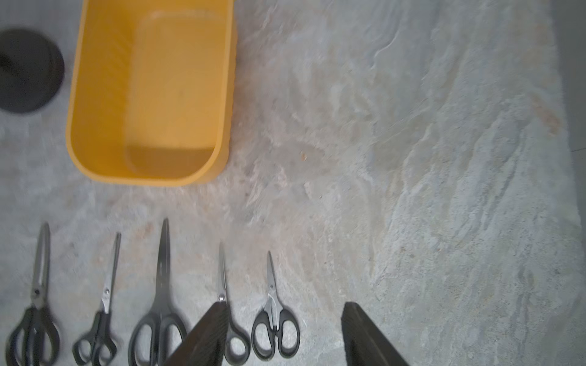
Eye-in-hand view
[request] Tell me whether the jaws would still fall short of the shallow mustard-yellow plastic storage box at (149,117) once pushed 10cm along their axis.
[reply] yes
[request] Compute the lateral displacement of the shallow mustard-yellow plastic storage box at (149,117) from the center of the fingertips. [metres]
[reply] 0.187 left
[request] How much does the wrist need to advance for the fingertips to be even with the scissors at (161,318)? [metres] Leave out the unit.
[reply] 0.104
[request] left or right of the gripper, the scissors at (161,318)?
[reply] left
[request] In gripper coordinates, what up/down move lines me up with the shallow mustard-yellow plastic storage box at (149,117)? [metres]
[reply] 0.049 up
